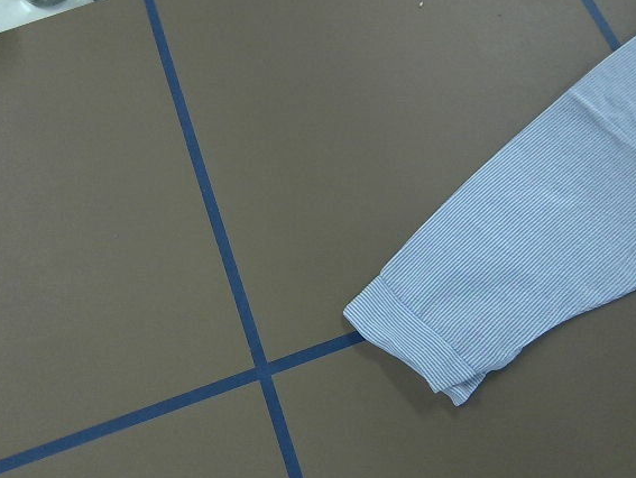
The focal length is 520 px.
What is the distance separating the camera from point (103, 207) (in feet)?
1.51

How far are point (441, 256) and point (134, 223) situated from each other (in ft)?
0.86

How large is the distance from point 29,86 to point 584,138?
1.684ft

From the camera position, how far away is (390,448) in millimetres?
393

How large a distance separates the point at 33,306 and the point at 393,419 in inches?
12.14

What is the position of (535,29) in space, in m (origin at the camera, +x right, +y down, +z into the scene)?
(0.206, -0.198, 0.491)

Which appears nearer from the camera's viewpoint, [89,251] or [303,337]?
[303,337]

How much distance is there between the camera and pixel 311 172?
0.46 m

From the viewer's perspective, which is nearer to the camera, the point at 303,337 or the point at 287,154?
the point at 303,337

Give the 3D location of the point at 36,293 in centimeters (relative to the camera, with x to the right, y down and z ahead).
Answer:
(-23.6, 4.6, 44.0)

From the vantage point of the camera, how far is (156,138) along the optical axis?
1.563 feet

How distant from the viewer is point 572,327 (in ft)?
1.35

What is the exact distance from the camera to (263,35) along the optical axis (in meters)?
0.50

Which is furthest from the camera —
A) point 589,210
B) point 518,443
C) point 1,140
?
point 1,140

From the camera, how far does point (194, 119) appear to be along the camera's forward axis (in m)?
0.48

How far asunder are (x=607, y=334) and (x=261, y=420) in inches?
11.01

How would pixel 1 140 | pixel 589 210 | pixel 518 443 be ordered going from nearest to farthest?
pixel 518 443
pixel 589 210
pixel 1 140

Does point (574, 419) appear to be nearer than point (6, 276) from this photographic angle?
Yes

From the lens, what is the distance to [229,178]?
462 millimetres

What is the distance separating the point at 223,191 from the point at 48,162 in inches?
6.45

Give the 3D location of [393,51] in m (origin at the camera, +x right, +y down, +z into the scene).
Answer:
(0.071, -0.177, 0.491)

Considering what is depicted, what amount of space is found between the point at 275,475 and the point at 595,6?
0.51m

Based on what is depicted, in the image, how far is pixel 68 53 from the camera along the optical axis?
19.97 inches
